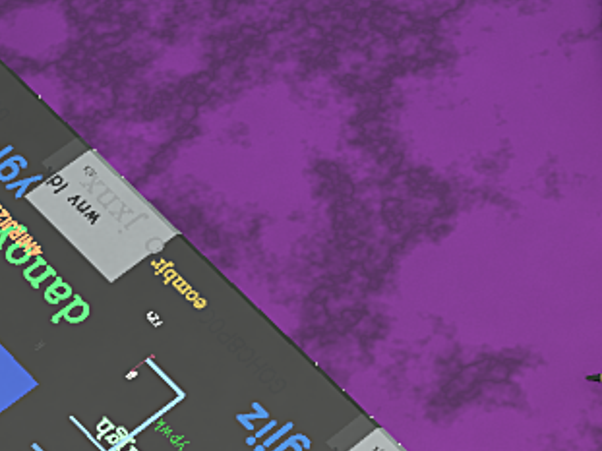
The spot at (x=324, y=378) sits 294 millimetres from the camera.
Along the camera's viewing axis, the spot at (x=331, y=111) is 665 millimetres out.
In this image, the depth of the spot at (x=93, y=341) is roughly 301 millimetres.
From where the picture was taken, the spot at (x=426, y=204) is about 643 millimetres away.
